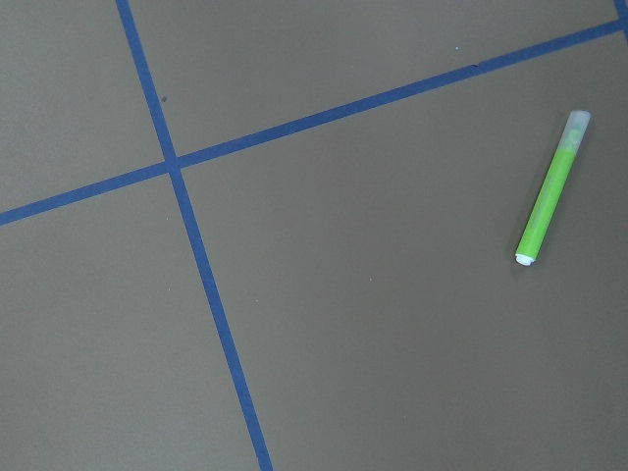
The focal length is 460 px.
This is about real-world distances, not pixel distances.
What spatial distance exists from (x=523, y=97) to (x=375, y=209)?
156 mm

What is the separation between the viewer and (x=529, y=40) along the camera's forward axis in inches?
15.07

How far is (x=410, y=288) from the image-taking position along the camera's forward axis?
380 mm

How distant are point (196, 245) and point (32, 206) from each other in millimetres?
142

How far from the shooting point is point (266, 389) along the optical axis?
380mm

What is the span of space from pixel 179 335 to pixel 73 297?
0.309 ft

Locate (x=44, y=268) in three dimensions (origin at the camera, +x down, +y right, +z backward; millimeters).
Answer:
(26, -226, -382)

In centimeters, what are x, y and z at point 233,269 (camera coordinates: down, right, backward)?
(2.7, -6.8, -38.1)

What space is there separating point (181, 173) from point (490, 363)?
0.30 meters

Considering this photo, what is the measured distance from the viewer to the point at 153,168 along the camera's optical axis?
383 mm

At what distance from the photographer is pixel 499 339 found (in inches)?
14.94

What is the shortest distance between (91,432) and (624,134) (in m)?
0.51

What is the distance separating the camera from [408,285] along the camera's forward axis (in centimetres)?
38.0

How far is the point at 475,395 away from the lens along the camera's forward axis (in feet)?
1.24

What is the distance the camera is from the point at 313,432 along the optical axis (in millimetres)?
379

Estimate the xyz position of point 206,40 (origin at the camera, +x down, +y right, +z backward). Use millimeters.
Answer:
(-166, -91, -384)

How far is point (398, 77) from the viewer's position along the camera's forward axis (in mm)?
383

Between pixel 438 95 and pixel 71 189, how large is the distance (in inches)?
12.53
